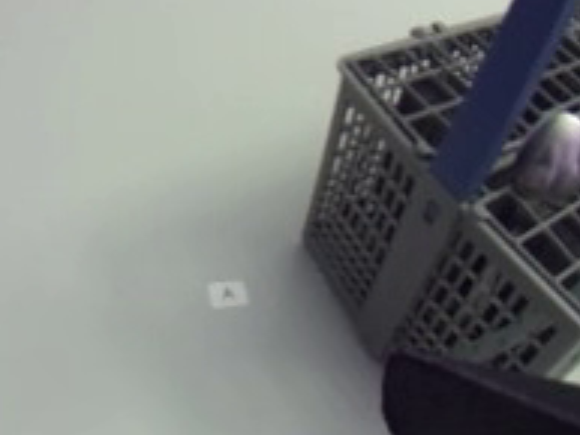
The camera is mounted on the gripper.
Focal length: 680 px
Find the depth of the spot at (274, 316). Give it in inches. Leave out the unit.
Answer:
13.0
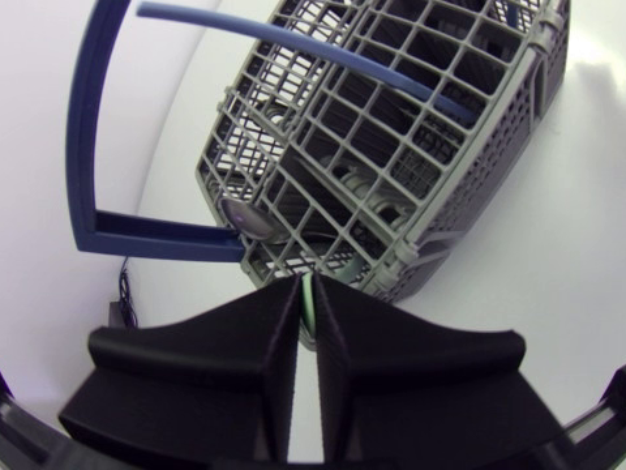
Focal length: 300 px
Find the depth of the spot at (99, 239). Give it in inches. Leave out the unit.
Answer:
4.0
